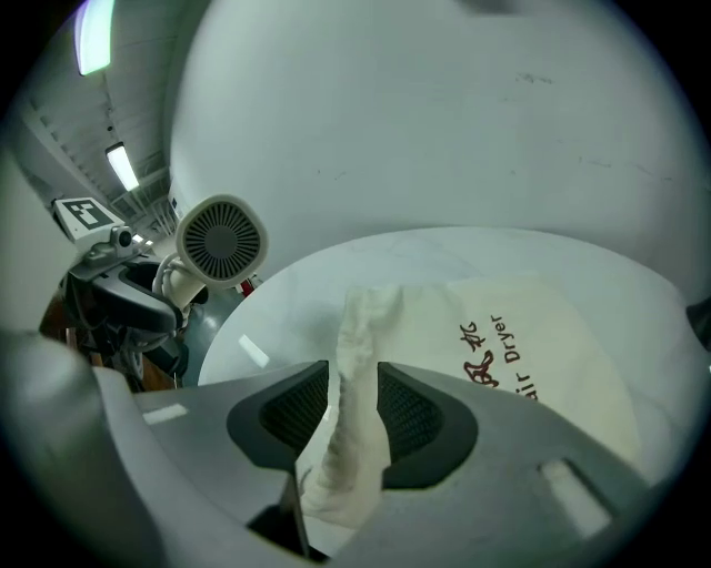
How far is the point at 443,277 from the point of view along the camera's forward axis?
251mm

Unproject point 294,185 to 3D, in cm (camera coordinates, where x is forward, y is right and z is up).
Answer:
(55.0, -21.6, 34.9)

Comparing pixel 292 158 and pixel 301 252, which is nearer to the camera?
pixel 292 158

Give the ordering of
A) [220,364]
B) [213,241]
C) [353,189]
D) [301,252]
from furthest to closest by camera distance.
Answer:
[301,252]
[353,189]
[220,364]
[213,241]

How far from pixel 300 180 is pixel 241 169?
1.403ft

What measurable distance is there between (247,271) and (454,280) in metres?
0.268

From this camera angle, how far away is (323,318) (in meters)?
0.262

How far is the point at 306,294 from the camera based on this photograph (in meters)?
0.336

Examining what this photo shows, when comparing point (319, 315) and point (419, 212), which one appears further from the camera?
point (419, 212)

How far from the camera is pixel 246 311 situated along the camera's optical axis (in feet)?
1.174

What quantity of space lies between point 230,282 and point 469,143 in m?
0.449

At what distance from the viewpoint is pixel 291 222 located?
2.258 ft

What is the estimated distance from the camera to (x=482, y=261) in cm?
24.7

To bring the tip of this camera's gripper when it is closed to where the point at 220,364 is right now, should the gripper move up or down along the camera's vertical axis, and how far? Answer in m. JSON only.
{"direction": "down", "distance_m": 0.098}

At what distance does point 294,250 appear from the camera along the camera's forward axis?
2.658ft

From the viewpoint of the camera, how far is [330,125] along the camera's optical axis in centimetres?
35.2

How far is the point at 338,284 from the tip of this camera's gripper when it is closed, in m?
0.226

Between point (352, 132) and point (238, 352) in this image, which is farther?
point (352, 132)

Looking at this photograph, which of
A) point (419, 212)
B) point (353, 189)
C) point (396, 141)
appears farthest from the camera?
point (353, 189)

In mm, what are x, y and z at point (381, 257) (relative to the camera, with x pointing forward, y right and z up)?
(356, 60, 49)

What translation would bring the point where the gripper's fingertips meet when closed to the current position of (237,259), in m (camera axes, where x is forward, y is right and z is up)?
(0.015, -0.089, 0.071)

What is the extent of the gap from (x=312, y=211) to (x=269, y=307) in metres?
0.403

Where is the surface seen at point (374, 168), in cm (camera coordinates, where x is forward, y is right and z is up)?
(37.9, 5.4, 28.8)

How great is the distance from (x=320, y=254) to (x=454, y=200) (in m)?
0.376

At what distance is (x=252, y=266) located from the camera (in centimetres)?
12.9

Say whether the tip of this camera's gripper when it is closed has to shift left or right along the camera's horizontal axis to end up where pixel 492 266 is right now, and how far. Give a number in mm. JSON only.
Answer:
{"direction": "right", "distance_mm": 235}

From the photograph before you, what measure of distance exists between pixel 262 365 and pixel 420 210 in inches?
18.26
